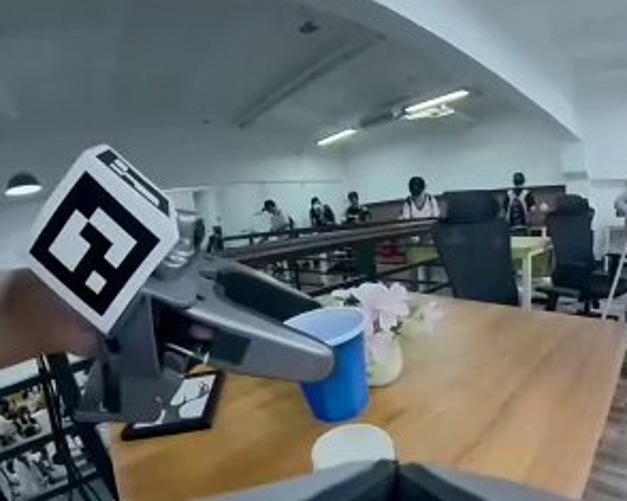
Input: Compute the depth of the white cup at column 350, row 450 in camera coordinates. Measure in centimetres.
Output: 28cm
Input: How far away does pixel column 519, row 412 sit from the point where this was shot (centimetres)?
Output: 37cm
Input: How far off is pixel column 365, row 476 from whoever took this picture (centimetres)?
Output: 8cm
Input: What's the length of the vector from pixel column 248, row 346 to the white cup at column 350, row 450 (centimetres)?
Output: 19cm
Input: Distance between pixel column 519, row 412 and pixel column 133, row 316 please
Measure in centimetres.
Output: 48cm
